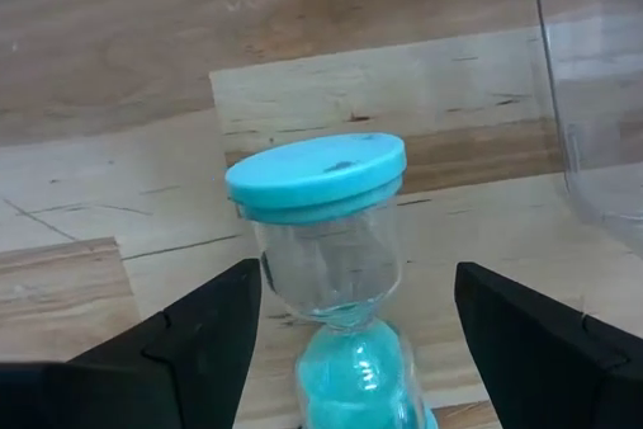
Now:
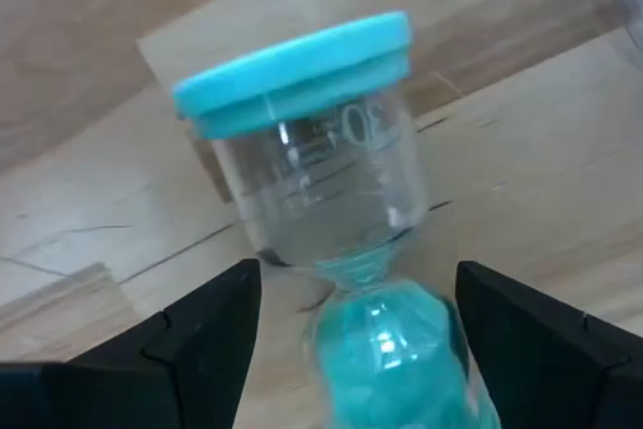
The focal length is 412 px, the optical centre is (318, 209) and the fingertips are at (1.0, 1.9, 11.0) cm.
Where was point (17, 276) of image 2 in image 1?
[29, 229]
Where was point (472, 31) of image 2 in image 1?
[463, 144]
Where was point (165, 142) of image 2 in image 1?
[203, 156]
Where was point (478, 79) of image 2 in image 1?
[459, 178]
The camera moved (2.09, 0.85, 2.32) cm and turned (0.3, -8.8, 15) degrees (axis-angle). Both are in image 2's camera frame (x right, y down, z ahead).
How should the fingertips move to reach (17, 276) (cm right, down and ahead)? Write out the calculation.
Same point in image 1: (29, 229)
Lens distortion: small
With the camera's turn undone = (29, 229) rotated by (-0.3, 8.8, -15) degrees = (128, 289)
Shift in x = 128 - 17 = 111 px
Pixels from centre = 128 - 318 = -190 px
Depth = (focal length * move right - pixels from centre * move ahead) / shift = (412 * 2.09 - (-190) * 2.32) / 111 = (861.08 - (-440.8)) / 111 = 1301.88 / 111 = 11.7 cm
Right of the camera ~ -8.7 cm
Down from the camera ~ 1.9 cm
From the fingertips = (right, down, depth) - fingertips = (-8.7, 1.9, 11.7) - (1.0, 1.9, 11.0) = (-9.7, 0.0, 0.7) cm
Between the fingers? no
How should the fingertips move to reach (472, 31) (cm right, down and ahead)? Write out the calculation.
Same point in image 1: (463, 144)
Lens distortion: small
With the camera's turn undone = (463, 144) rotated by (-0.3, 8.8, -15) degrees = (514, 96)
Shift in y = 96 - 31 = 65 px
Pixels from centre = 96 - 209 = -113 px
Depth = (focal length * move down - pixels from centre * move ahead) / shift = (412 * 0.85 - (-113) * 2.32) / 65 = (350.2 - (-262.16)) / 65 = 612.36 / 65 = 9.4 cm
Right of the camera = (x - centre x) * depth / focal length = (472 - 318) * 9.4 / 412 = 3.5 cm
Down from the camera = (y - centre y) * depth / focal length = (31 - 209) * 9.4 / 412 = -4.1 cm
From the fingertips = (right, down, depth) - fingertips = (3.5, -4.1, 9.4) - (1.0, 1.9, 11.0) = (2.5, -6.0, -1.6) cm
Between the fingers? no
